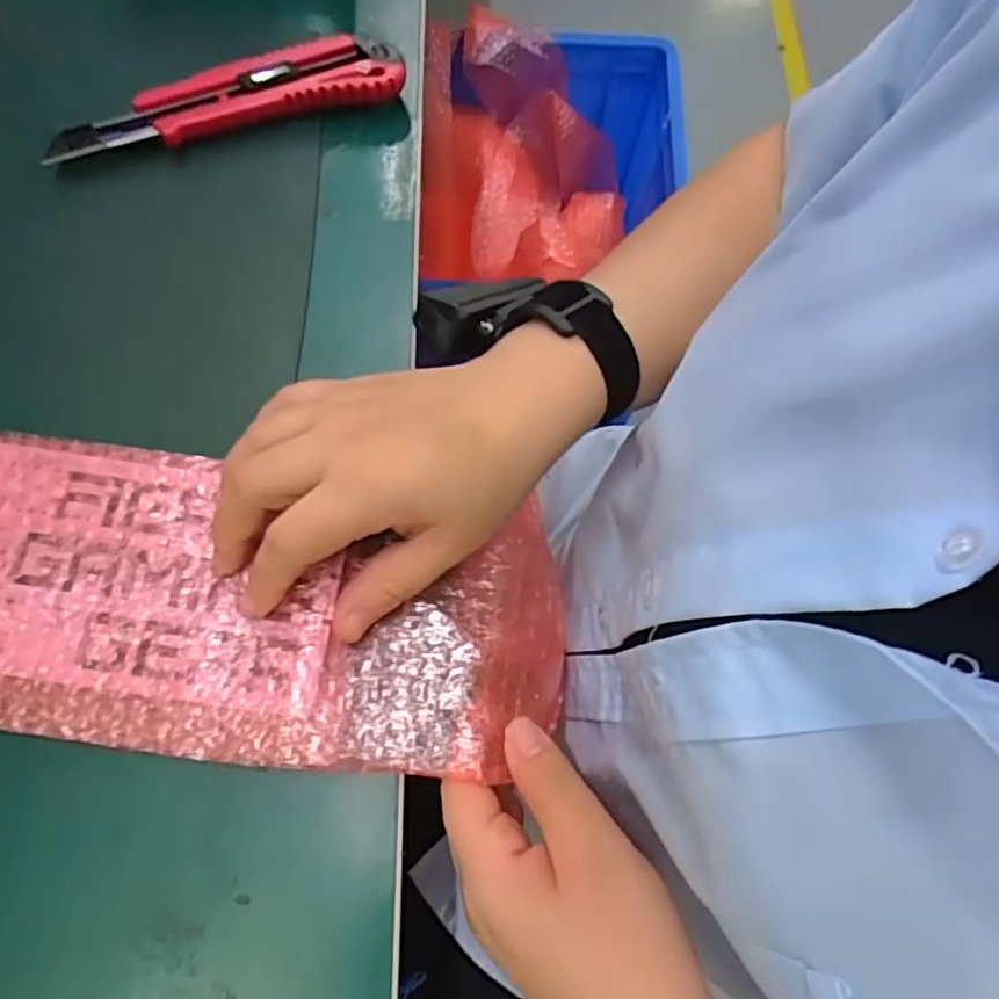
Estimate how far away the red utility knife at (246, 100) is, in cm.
36.1
